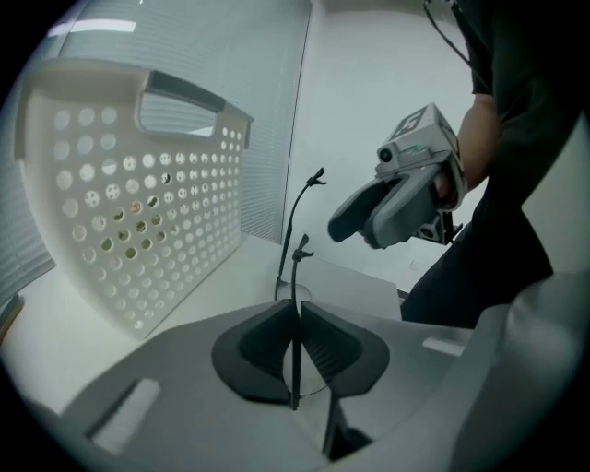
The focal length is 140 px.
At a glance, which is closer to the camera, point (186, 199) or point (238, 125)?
point (186, 199)

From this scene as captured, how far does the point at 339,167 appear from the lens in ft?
2.63

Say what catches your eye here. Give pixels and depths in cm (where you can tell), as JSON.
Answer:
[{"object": "bench", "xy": [230, 277], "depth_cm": 18.5}, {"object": "glasses", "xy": [293, 287]}, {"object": "white perforated basket", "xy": [120, 212]}]

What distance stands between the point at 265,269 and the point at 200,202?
132 millimetres

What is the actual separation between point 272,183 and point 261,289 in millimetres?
759

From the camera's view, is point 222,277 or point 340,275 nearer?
point 222,277

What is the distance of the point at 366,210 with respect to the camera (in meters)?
0.15

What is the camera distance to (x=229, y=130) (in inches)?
5.34

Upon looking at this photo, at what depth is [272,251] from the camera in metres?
0.26

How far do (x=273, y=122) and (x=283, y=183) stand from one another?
39.9 cm

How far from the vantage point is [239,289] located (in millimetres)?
169

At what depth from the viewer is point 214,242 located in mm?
175

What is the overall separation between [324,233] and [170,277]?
0.97 m

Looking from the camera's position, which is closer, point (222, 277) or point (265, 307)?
point (265, 307)

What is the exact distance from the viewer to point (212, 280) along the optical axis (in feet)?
0.56

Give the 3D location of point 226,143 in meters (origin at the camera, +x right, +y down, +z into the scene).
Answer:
(-0.084, -0.109, 0.141)

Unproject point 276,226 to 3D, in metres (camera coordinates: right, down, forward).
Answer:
(-0.148, -0.053, 1.031)

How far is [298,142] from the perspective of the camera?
0.82 metres
